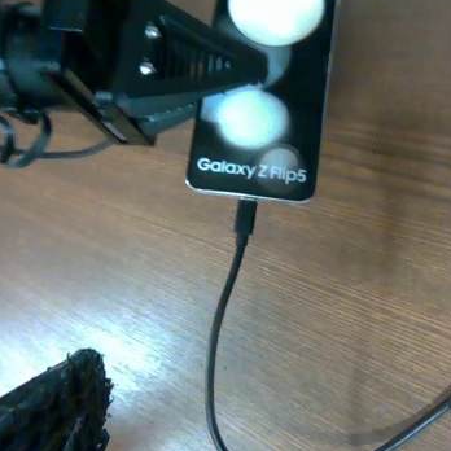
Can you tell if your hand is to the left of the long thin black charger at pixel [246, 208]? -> No
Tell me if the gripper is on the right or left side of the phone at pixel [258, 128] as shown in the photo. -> right
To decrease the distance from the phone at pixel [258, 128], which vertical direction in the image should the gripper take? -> up
